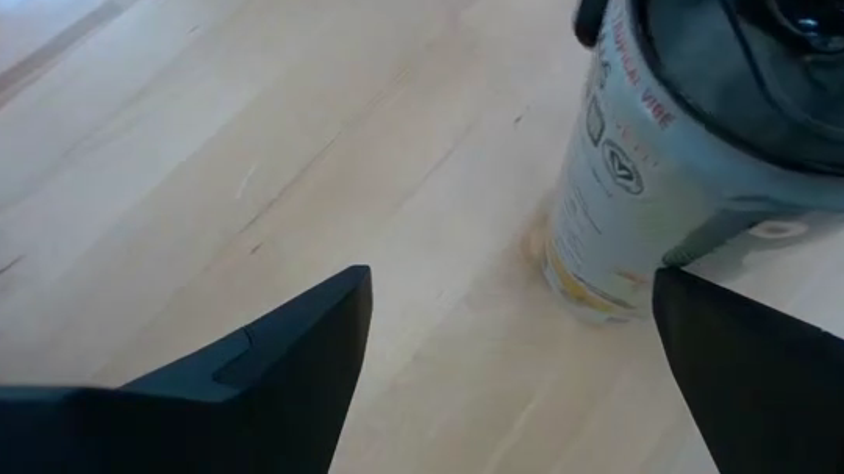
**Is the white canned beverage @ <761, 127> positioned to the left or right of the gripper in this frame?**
Should be right.

